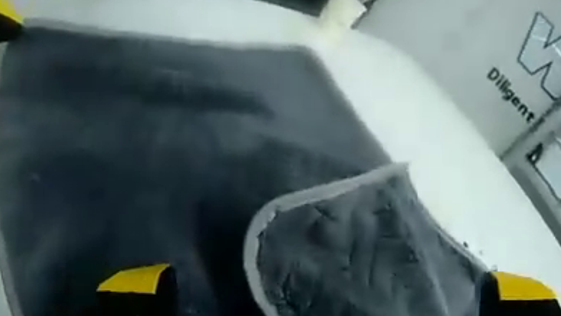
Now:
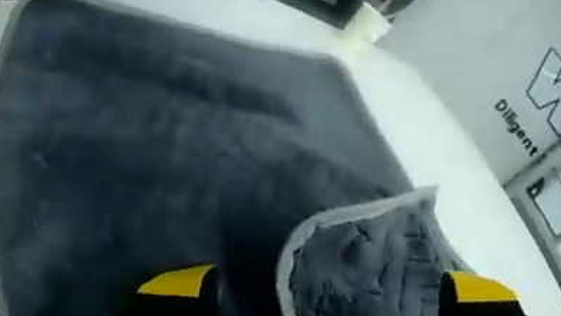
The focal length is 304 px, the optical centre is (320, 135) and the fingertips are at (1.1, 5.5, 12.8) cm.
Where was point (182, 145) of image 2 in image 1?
[160, 150]
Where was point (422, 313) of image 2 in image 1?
[394, 287]
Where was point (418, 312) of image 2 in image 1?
[389, 286]
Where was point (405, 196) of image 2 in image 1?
[368, 174]
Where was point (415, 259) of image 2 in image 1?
[386, 235]
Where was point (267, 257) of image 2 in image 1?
[236, 241]
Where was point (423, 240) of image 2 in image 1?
[393, 216]
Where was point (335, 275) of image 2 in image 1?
[302, 254]
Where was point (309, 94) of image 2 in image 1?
[282, 86]
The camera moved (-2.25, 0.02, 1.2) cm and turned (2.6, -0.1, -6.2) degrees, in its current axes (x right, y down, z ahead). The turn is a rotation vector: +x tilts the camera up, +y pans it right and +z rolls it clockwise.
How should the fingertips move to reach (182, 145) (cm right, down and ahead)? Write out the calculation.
Match in image 1: (160, 150)
Lens distortion: too large to triangulate
Estimated depth ≈ 15.4 cm
Right of the camera ≈ -7.5 cm
Down from the camera ≈ 0.6 cm
Offset = (right, down, depth) − fingertips = (-7.5, 0.6, 15.4) − (1.1, 5.5, 12.8) = (-8.6, -4.9, 2.6) cm
Is that point where the fingertips would close? no
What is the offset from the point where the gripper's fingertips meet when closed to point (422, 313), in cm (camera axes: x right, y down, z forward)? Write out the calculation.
Match in image 1: (394, 287)
Lens distortion: too large to triangulate
Estimated depth ≈ 13.4 cm
Right of the camera ≈ 5.4 cm
Down from the camera ≈ 9.4 cm
Offset = (right, down, depth) − fingertips = (5.4, 9.4, 13.4) − (1.1, 5.5, 12.8) = (4.3, 3.9, 0.6) cm
Is that point where the fingertips would close? no
